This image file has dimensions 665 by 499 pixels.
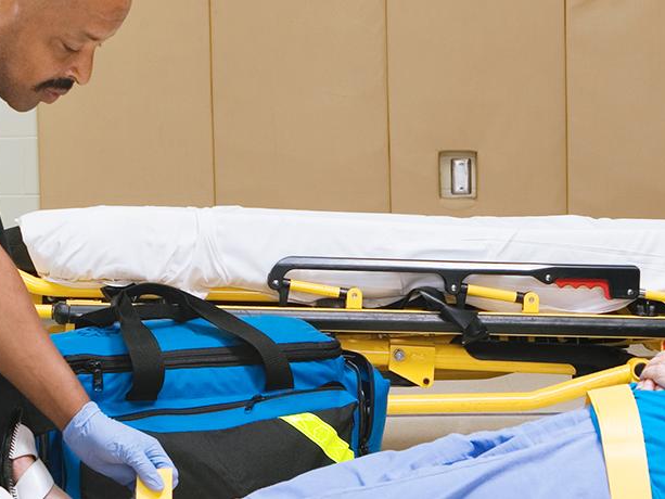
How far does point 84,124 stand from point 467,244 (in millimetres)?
2713

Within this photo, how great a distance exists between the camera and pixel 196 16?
4.92m

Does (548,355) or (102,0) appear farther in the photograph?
(548,355)

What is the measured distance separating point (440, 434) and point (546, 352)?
370mm

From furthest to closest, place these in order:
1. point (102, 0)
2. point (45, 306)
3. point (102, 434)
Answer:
point (45, 306) > point (102, 434) > point (102, 0)

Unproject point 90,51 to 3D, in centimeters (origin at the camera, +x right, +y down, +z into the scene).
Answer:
(-23, -19, 130)

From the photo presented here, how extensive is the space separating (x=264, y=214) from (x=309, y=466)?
2.68 ft

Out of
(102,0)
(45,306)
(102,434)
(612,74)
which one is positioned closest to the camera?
(102,0)

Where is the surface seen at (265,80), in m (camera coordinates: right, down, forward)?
(-0.25, -0.61, 4.95)

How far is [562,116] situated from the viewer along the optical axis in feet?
16.3

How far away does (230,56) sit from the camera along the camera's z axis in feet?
16.2

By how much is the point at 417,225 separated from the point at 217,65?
2.48 meters

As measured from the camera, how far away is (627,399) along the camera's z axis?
1495 mm

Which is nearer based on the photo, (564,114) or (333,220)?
(333,220)

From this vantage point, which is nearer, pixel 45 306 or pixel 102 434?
pixel 102 434

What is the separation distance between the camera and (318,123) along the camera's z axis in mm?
4962

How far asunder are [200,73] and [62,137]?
566mm

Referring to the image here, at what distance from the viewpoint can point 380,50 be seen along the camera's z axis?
16.2 feet

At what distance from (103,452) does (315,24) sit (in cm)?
347

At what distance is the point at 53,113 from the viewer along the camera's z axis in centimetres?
497

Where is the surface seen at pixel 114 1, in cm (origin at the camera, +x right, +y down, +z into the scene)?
(-20, -23, 126)

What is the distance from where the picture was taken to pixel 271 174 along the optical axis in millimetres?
4991

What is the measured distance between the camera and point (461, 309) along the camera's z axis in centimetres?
245
